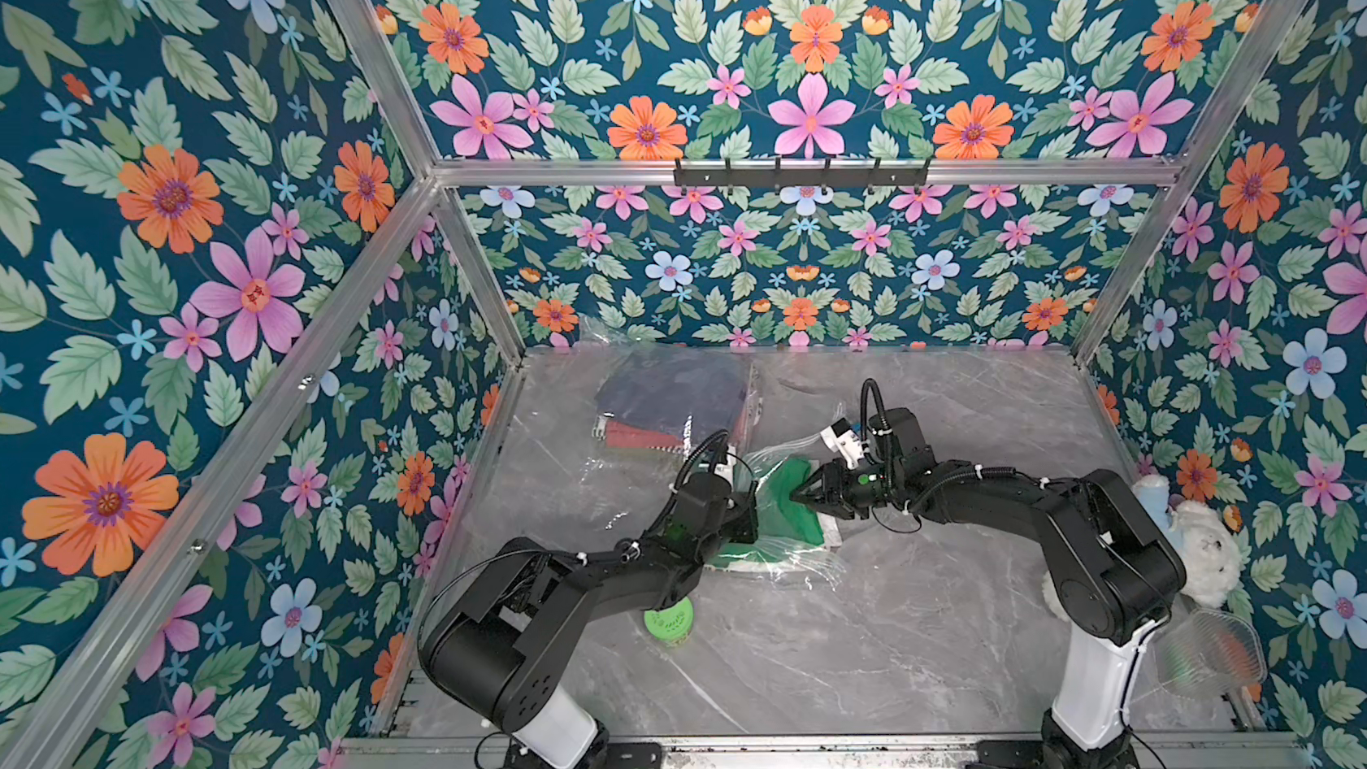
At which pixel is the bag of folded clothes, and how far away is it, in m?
(648, 397), 1.019 m
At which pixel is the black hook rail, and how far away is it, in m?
(727, 176), 0.940 m
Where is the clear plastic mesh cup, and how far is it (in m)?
(1207, 650), 0.875 m
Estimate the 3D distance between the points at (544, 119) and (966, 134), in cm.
64.6
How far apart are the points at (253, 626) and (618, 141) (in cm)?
78.1
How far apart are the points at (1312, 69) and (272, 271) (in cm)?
127.8
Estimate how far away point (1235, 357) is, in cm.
87.4
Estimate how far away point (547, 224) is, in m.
1.04
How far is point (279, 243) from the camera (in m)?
0.69
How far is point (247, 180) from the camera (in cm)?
64.6
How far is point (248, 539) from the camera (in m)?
0.65
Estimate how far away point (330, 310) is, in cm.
73.3
